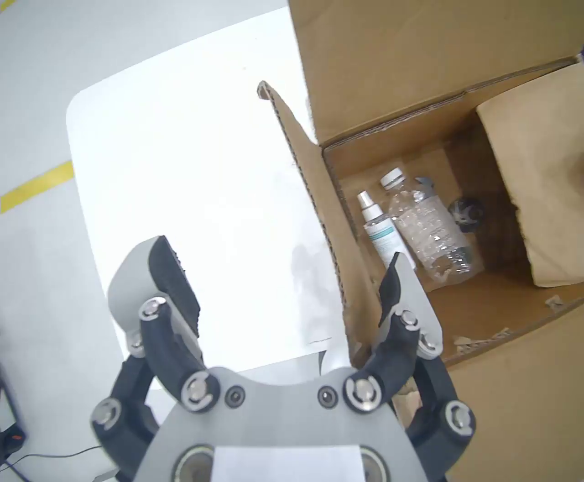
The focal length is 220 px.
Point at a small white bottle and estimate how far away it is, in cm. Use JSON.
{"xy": [380, 228], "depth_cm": 31.0}
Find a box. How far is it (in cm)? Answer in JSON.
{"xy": [398, 77], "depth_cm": 16.2}
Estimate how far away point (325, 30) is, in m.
0.123
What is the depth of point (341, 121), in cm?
19.1
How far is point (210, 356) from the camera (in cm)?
35.3
